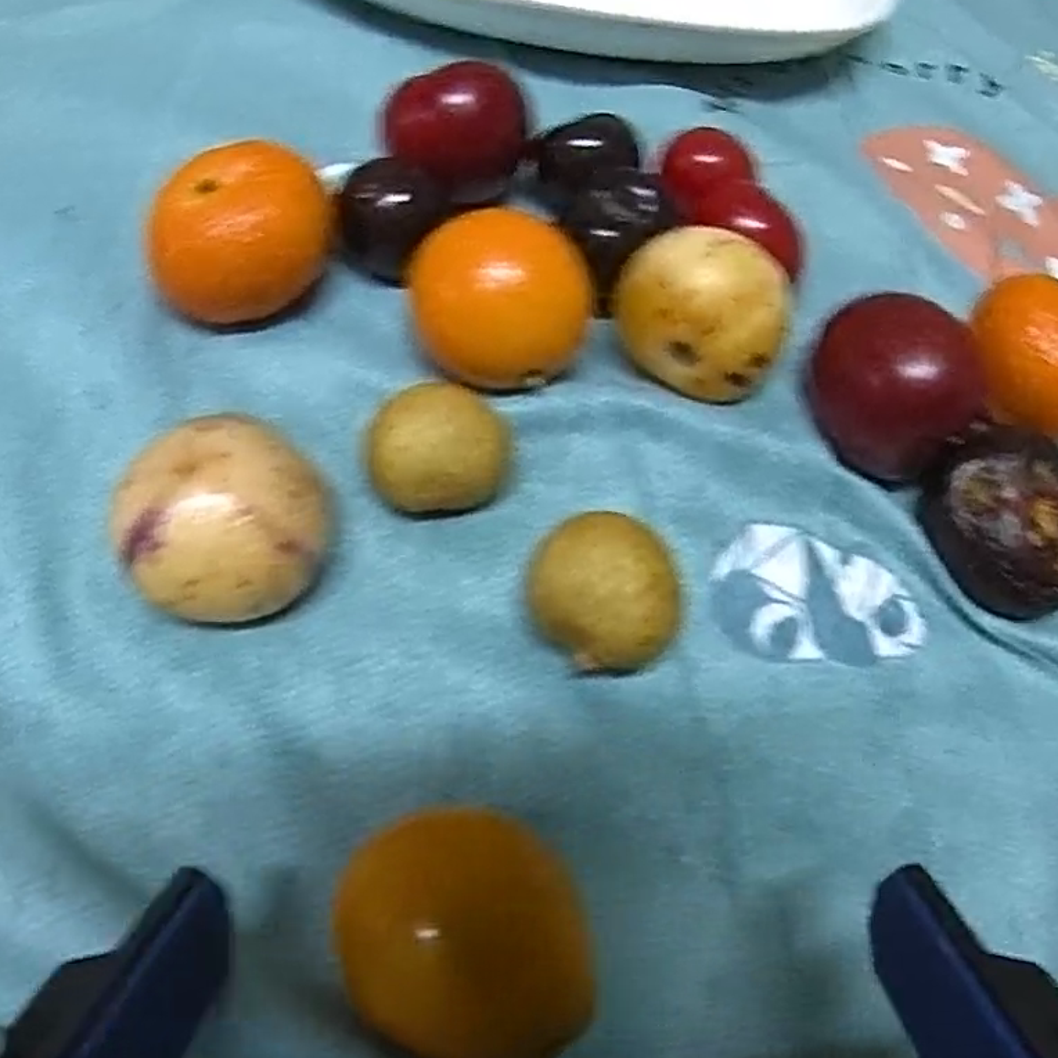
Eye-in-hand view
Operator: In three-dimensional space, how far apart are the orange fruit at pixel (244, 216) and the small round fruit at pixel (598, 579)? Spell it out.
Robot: one hundred nine millimetres
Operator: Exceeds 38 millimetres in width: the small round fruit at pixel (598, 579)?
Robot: no
